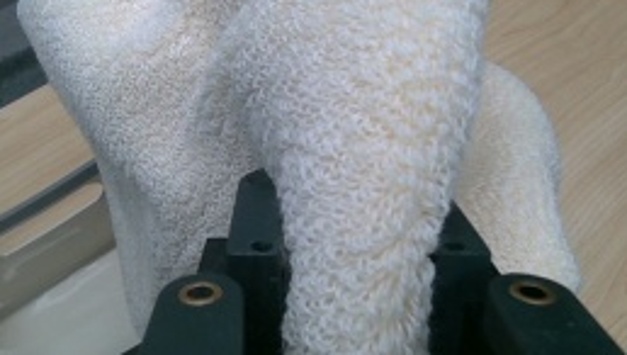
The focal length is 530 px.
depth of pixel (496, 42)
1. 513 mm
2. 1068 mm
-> 1.
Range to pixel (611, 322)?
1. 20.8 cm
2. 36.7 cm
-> 2.
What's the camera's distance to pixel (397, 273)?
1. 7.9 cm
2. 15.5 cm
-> 1.
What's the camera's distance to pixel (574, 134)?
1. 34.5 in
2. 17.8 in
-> 2.
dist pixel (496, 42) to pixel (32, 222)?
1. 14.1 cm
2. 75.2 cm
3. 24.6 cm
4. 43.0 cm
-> 4.
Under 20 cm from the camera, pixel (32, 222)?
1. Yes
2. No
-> 2.
